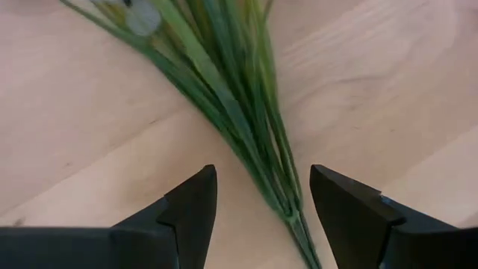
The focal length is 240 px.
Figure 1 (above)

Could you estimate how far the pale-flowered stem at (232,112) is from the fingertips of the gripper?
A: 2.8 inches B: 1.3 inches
B: 1.3 inches

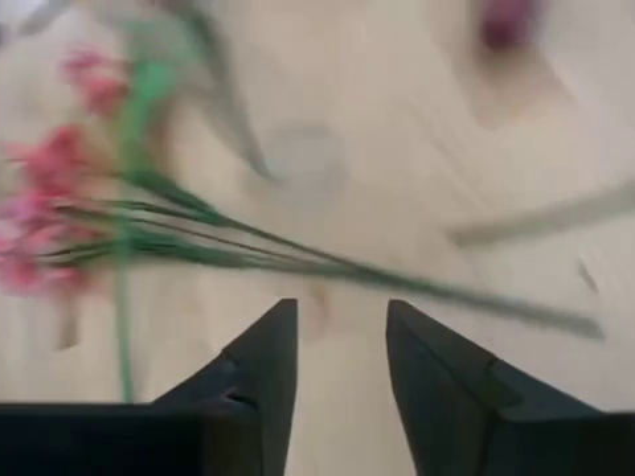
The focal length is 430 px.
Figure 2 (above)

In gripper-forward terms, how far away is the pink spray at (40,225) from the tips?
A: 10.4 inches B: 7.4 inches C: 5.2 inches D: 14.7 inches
B: 7.4 inches

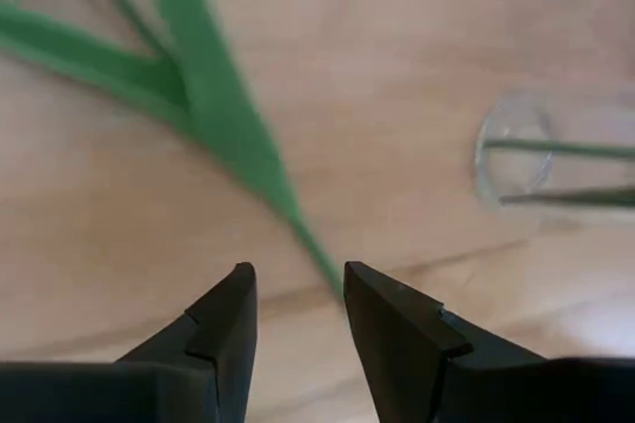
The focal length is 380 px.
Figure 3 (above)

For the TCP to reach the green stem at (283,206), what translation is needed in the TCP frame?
0.1 inches left, then 0.3 inches up, then 1.7 inches forward

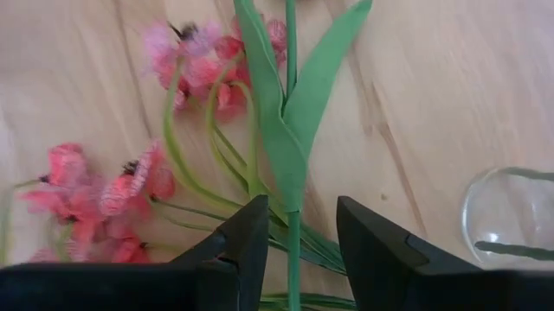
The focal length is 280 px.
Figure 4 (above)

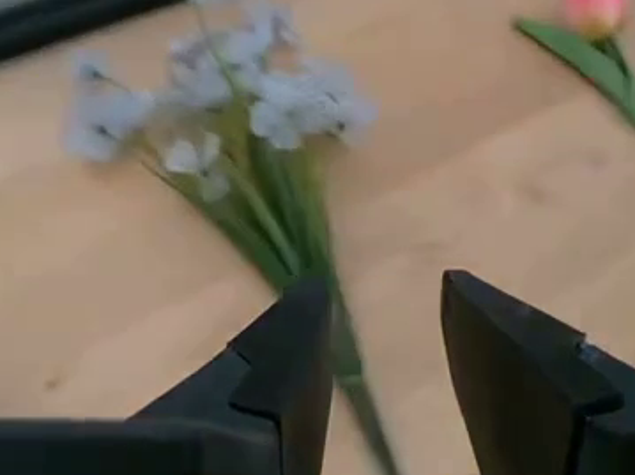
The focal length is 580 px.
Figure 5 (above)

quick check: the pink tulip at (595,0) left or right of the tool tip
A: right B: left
A: right

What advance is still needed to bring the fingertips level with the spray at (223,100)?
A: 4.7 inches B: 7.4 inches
B: 7.4 inches

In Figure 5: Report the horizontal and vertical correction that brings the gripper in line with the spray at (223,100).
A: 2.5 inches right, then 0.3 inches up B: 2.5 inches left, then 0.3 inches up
B: 2.5 inches left, then 0.3 inches up

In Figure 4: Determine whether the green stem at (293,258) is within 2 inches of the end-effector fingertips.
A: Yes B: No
A: Yes

